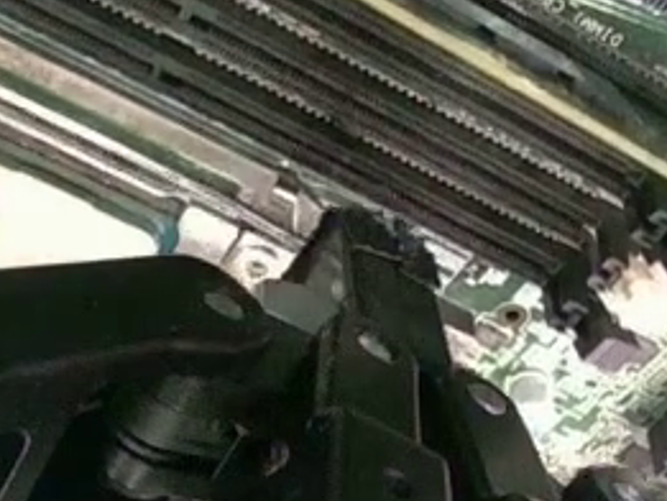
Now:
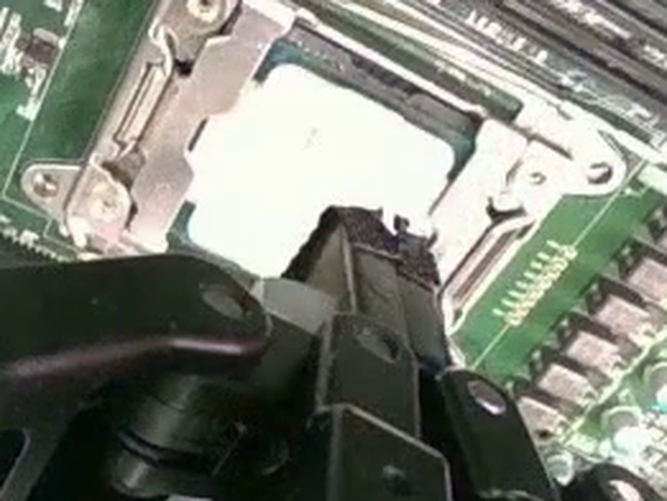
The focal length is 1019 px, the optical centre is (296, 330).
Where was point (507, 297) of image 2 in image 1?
hidden
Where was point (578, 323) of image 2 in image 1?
hidden
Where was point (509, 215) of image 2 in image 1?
hidden
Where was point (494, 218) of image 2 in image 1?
hidden
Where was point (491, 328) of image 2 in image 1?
hidden
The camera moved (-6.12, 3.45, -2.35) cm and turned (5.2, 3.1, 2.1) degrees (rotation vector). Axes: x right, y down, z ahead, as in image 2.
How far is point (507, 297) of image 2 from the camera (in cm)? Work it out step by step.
Same point in image 1: hidden, so can't triangulate
Depth ≈ 21.6 cm
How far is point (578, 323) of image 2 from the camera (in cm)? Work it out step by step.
Same point in image 1: hidden, so can't triangulate
Depth ≈ 21.5 cm
